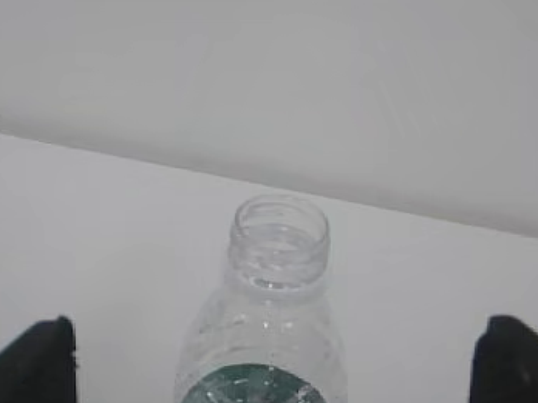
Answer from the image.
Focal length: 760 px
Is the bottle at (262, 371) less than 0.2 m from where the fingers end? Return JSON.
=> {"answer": true}
